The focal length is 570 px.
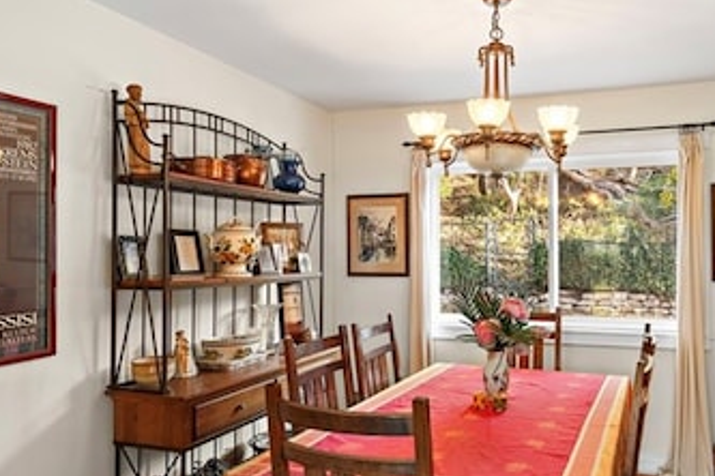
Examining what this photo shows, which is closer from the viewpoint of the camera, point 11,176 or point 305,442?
point 305,442

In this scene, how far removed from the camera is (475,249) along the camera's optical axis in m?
4.05

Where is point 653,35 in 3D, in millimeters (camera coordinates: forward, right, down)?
(2551, 1440, -985)

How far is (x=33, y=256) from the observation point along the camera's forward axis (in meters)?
2.44

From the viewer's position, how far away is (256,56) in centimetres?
326

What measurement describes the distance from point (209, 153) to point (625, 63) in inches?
92.5

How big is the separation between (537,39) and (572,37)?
17cm

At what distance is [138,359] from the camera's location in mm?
2786

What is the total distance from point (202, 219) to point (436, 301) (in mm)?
1724

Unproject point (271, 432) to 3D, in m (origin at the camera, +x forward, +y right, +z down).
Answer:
(1.42, -0.19, 0.47)

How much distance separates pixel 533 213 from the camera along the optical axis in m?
3.86

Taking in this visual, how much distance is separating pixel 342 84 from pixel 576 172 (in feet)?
5.44

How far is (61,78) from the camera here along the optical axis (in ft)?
8.44

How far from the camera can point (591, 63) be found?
2.98 m

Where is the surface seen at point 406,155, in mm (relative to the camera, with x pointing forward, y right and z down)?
(4146, 393, -597)

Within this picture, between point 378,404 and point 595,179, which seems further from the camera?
point 595,179

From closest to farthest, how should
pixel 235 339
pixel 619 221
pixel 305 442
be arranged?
1. pixel 305 442
2. pixel 235 339
3. pixel 619 221

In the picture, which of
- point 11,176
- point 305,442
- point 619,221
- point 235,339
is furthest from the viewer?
point 619,221

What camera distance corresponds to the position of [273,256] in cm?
343

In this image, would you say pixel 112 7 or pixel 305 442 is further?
pixel 112 7

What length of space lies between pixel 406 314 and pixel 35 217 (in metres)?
2.38

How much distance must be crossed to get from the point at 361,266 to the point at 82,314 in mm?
2010

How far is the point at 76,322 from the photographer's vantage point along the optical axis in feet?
8.63
